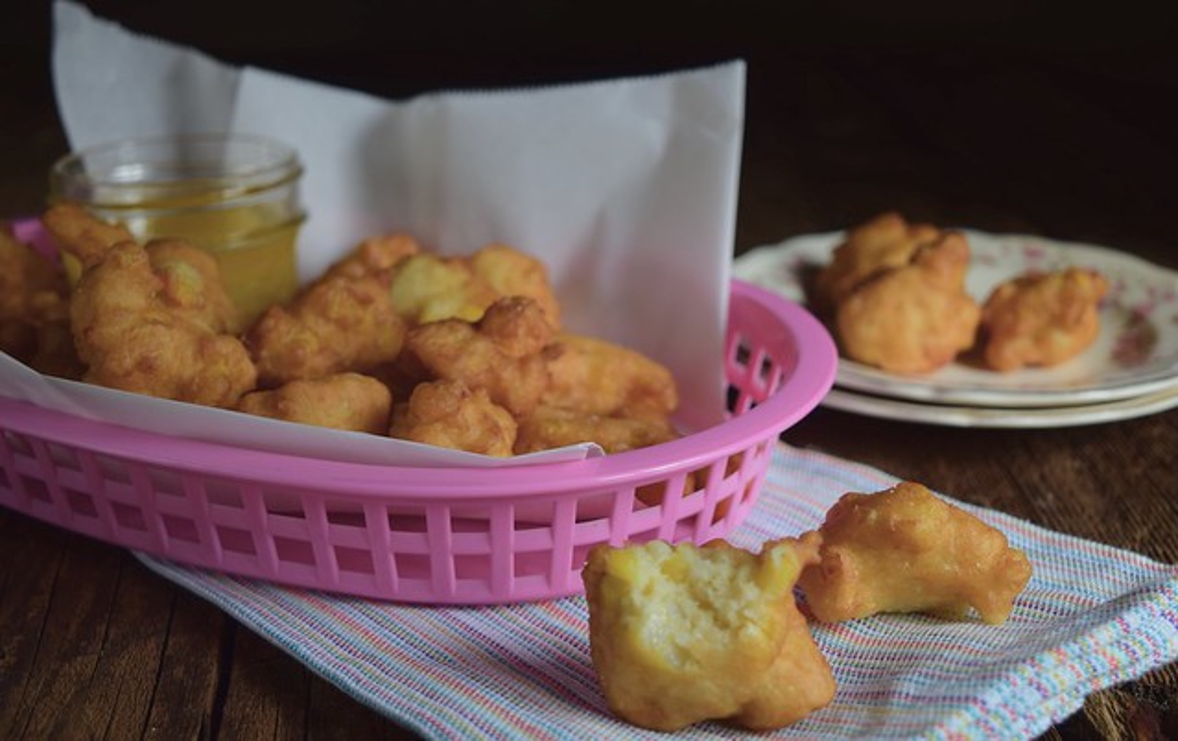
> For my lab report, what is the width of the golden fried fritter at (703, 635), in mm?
51 mm
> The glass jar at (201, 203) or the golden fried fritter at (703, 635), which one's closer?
The golden fried fritter
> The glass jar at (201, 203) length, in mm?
70 mm
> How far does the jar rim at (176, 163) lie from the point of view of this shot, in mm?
610 mm
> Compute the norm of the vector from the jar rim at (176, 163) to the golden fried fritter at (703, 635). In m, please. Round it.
0.27 m
